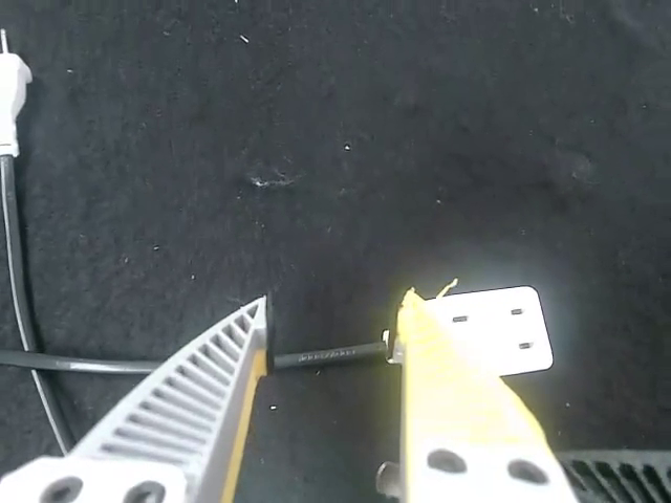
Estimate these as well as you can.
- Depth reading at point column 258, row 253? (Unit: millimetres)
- roughly 181 millimeters
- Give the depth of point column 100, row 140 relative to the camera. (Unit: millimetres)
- roughly 187 millimeters
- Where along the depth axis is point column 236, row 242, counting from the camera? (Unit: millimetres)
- roughly 181 millimeters
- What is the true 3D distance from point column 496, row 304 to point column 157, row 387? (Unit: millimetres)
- roughly 118 millimeters
